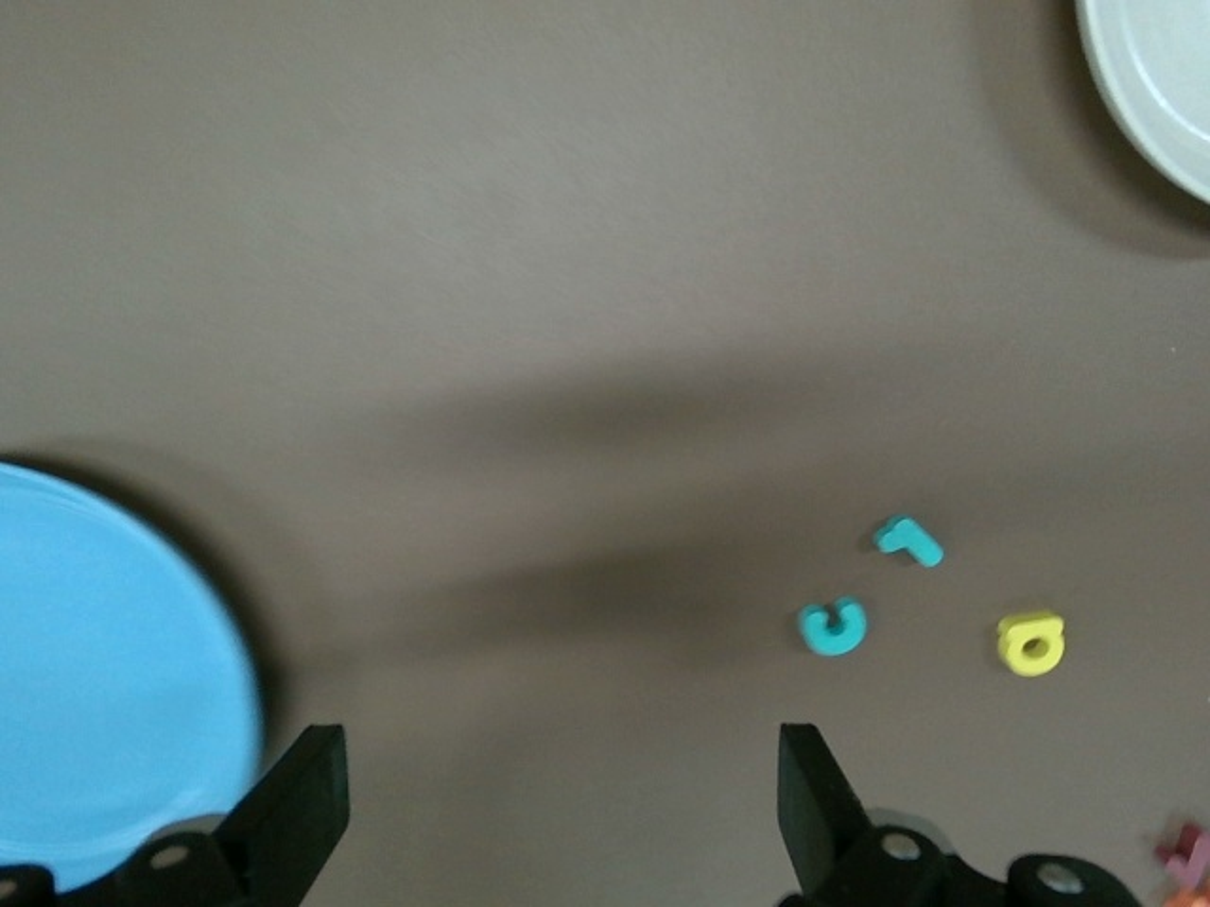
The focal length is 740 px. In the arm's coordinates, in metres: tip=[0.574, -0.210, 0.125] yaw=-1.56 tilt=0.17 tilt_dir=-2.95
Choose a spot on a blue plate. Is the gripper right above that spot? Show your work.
Blue plate: pixel (127, 679)
Going straight down, the gripper lands at: (573, 532)
Error right in the picture: about -0.182 m
Error up in the picture: about -0.052 m
Picture right, in the arm's axes = (cos(yaw), sin(yaw)) = (cos(-1.56), sin(-1.56)) = (0.011, -1.000)
Picture up, in the arm's axes = (-sin(yaw), cos(yaw)) = (1.000, 0.011)
Move = error right * picture right + error up * picture up = -0.182 * (0.011, -1.000) + (-0.052) * (1.000, 0.011) = (-0.054, 0.181) m
New position = tip + move = (0.574, -0.210) + (-0.054, 0.181) = (0.520, -0.029) m
Distance to move = sqrt((-0.054)^2 + 0.181^2) = 0.189 m
Lined up (within 0.02 m)? 0.189 >= 0.02, so no
